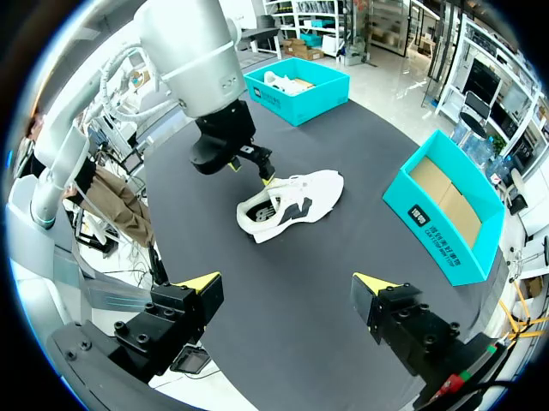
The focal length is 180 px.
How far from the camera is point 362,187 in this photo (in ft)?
1.600

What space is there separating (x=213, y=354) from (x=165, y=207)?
52.2 cm

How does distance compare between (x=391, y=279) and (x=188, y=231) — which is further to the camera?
(x=188, y=231)

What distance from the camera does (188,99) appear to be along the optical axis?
16.1 centimetres

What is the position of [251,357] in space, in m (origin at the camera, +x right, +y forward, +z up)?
(-0.093, 0.338, -0.374)

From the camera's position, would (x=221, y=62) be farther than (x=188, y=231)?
No

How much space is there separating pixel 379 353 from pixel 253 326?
331 mm

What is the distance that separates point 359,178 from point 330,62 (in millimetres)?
3359

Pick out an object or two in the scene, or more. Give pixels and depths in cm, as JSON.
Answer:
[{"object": "shoe", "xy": [292, 203], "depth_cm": 40.6}]

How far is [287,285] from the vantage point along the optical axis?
409 millimetres

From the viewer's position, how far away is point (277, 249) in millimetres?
449

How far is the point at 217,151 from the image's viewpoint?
0.237m

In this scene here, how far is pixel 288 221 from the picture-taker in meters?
0.442

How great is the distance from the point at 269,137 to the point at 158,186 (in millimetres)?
509

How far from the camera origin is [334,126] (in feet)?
1.977

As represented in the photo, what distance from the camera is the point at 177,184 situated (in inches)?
23.36

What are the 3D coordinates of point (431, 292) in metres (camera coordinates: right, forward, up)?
(0.391, 0.336, -0.223)

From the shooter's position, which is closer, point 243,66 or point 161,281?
point 161,281
